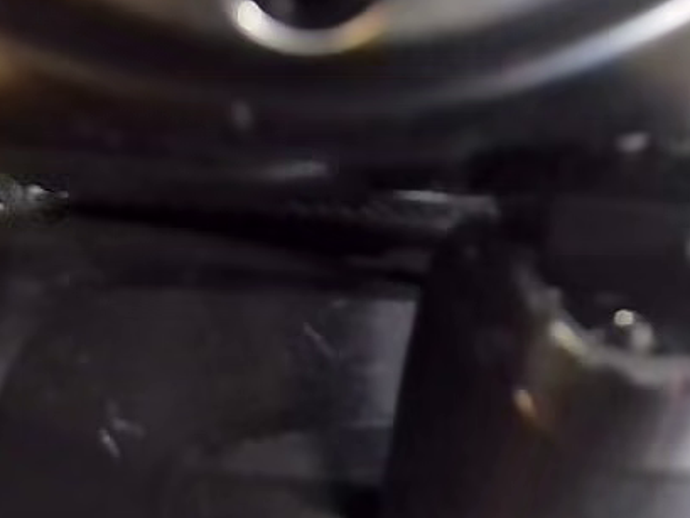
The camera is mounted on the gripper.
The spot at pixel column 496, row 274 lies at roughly 5.4cm from the camera.
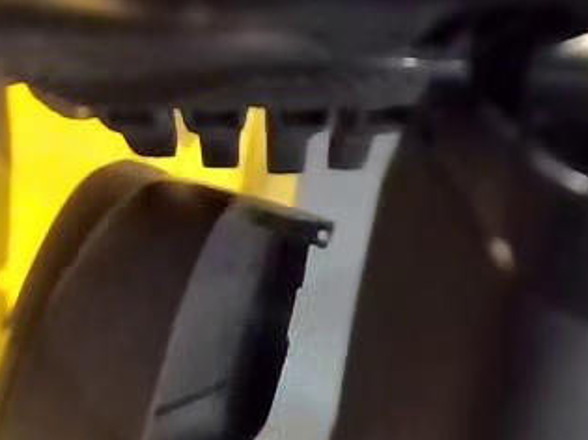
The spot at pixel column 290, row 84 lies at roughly 6.8cm from the camera.
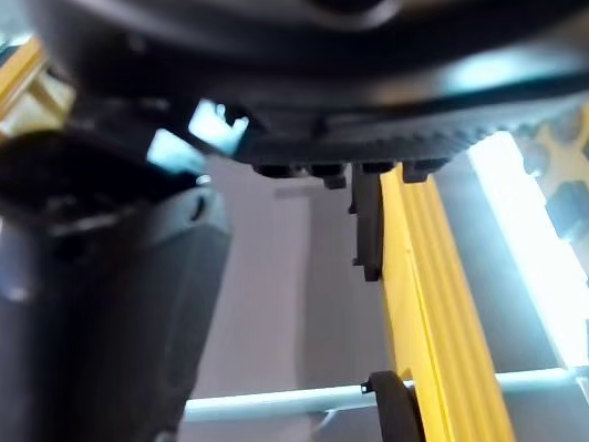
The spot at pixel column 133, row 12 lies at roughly 4.7cm from the camera.
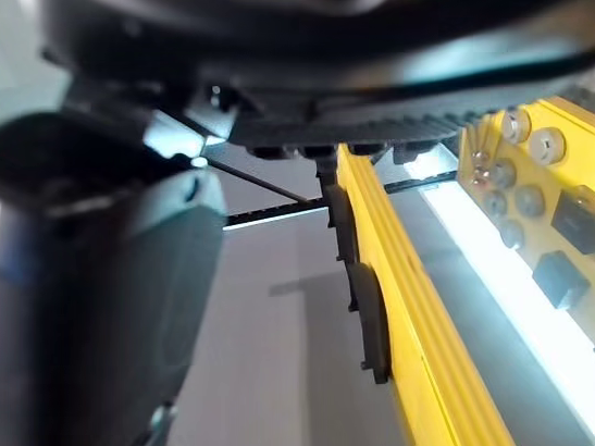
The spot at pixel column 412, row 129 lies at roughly 6.6cm from the camera.
